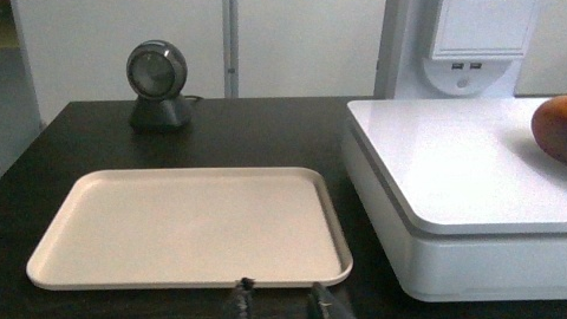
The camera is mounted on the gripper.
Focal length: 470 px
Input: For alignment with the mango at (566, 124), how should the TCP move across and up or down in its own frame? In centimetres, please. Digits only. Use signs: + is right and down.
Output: [27.9, 8.0]
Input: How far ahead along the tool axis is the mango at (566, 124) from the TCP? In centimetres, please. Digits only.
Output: 30.5
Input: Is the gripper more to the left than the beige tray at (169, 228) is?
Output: no
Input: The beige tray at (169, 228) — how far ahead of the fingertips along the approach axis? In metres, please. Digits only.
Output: 0.346
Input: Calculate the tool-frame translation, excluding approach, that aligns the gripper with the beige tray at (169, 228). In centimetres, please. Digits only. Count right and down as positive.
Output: [-7.7, 21.5]
